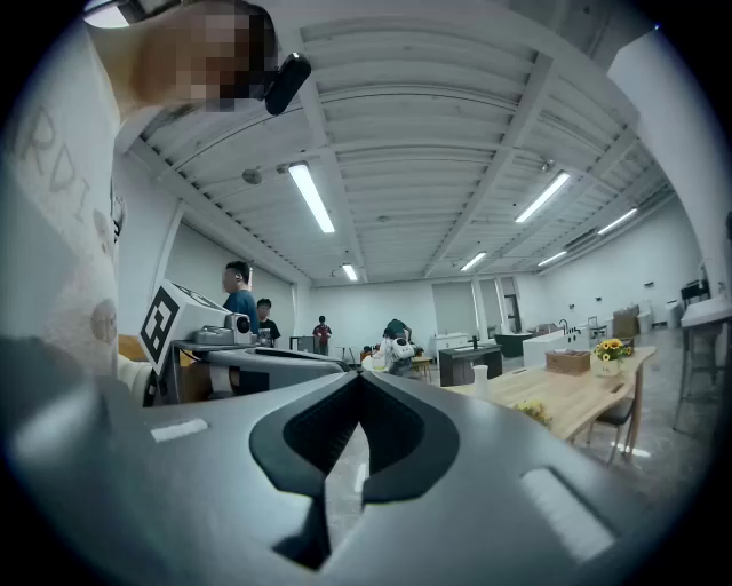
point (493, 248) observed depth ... 388 centimeters
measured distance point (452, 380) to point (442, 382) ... 32 centimeters
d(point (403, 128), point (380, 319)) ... 437 centimeters
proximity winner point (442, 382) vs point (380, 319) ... point (442, 382)
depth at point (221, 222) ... 215 centimeters
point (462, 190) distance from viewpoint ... 209 centimeters
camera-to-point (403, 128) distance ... 129 centimeters
